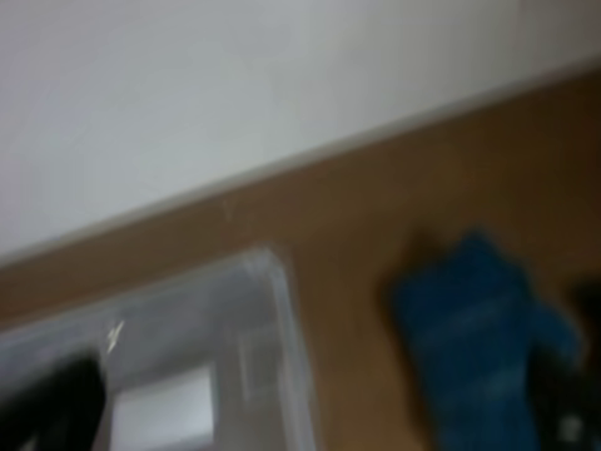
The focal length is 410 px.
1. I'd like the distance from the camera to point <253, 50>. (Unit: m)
0.498 meters
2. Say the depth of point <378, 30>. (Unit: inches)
19.8 inches
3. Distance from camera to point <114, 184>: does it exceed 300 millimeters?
yes
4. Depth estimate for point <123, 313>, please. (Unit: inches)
16.1 inches
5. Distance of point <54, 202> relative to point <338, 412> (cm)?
52.7 centimeters
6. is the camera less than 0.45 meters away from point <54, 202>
no
